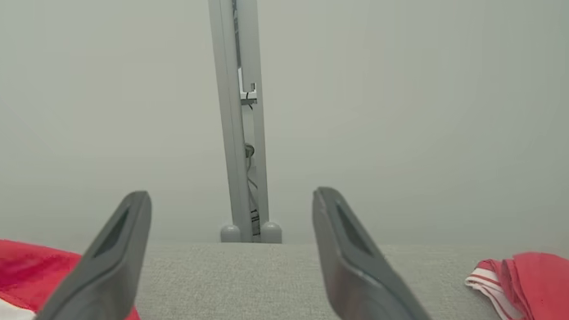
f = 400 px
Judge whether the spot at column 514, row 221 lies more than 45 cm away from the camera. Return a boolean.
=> True
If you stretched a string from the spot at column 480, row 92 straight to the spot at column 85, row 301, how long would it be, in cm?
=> 68.3 cm
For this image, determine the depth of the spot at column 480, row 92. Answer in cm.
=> 65.4 cm
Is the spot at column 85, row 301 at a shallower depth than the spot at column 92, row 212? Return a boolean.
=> True
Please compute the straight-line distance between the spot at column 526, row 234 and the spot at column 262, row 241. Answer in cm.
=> 44.3 cm
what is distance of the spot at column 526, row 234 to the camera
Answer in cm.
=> 72.5 cm
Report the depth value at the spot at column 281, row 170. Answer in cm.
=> 71.6 cm
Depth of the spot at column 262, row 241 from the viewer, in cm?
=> 74.8 cm
